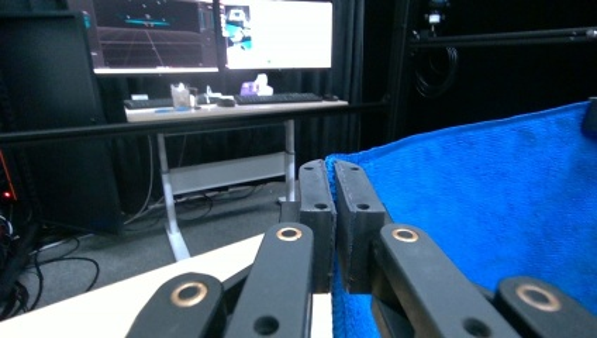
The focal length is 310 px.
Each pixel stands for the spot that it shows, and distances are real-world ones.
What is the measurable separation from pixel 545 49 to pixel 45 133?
5.218 ft

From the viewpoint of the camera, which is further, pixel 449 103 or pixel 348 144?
pixel 348 144

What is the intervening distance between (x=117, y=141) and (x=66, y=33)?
677 millimetres

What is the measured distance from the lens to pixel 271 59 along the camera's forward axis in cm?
167.5

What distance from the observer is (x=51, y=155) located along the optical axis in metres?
1.431

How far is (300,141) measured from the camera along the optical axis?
237.0 cm

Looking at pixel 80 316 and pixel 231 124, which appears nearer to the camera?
pixel 80 316

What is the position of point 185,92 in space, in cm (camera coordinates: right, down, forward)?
(-45.9, -31.1, 123.0)

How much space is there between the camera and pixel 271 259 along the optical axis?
6.2 cm

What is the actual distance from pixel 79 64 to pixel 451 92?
157.5cm

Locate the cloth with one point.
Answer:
(486, 204)

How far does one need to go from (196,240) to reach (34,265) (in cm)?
73.5

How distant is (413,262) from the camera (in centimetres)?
6.2

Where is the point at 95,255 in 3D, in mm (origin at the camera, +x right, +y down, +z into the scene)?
(-1020, 432, 1517)

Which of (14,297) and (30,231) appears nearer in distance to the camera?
(14,297)

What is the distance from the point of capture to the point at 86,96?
124.9 cm

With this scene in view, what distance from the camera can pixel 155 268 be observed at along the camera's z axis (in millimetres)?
1440

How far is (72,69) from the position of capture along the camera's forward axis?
1234 millimetres
